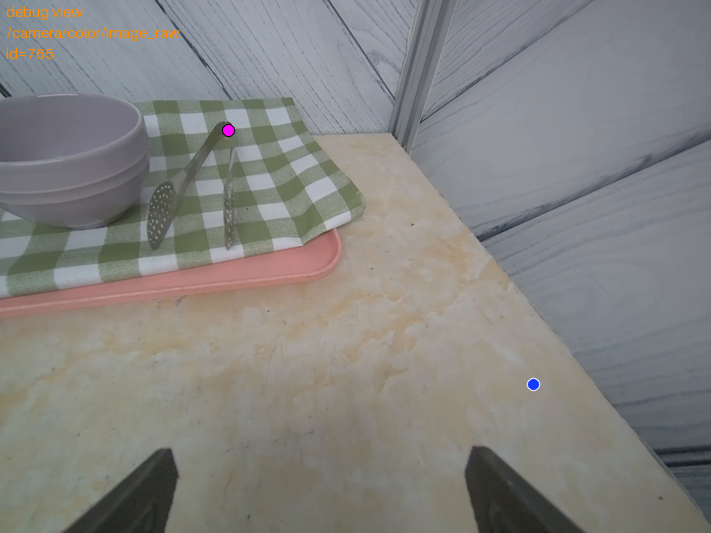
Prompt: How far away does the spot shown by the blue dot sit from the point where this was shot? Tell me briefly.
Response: It's about 21.2 centimeters away.

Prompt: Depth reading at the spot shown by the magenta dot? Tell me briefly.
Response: Approximately 31.8 centimeters.

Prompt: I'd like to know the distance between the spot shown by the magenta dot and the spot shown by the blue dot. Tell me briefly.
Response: Around 35.1 centimeters, point to point.

